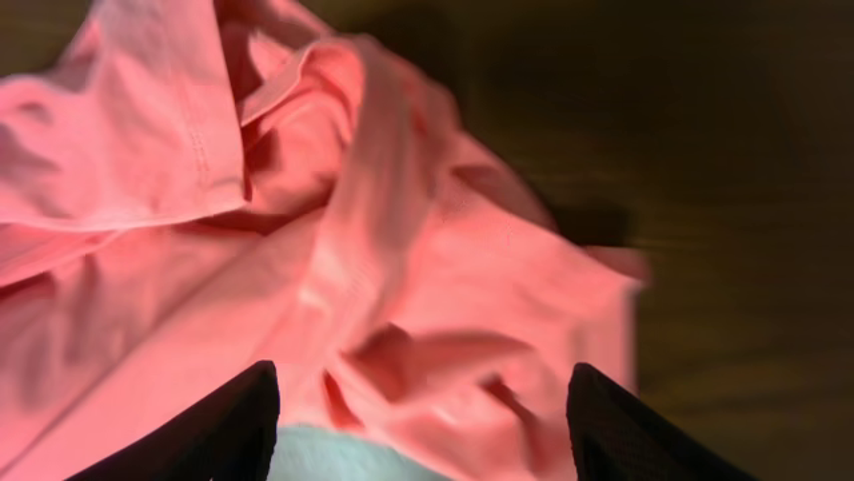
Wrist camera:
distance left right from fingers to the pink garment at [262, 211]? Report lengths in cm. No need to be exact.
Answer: left by 7
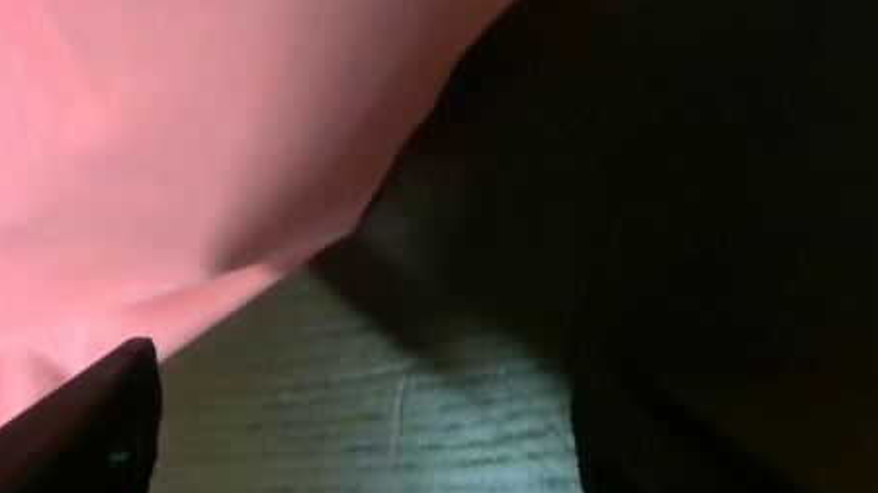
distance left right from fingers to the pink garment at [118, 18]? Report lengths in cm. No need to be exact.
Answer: left by 6
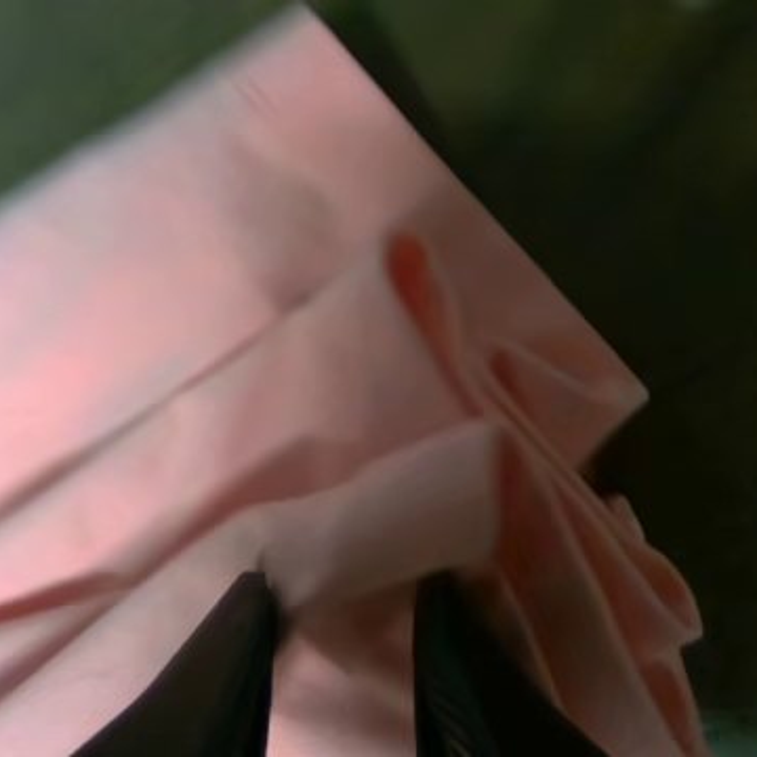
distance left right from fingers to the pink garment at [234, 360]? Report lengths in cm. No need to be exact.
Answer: left by 2
